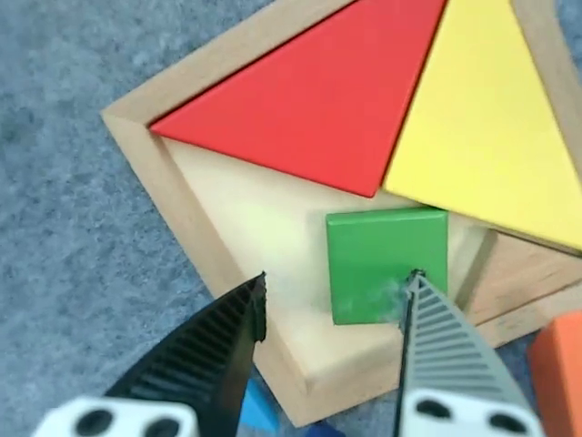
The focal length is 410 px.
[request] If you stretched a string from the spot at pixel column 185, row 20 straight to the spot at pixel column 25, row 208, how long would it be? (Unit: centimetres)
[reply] 8 centimetres.
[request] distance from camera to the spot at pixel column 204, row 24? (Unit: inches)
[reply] 5 inches.
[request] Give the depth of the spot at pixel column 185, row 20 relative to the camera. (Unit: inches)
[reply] 5 inches.
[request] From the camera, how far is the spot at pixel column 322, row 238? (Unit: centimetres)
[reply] 13 centimetres.
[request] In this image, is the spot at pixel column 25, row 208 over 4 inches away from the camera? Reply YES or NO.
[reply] YES.
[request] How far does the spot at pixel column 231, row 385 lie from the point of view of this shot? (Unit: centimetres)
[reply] 9 centimetres.
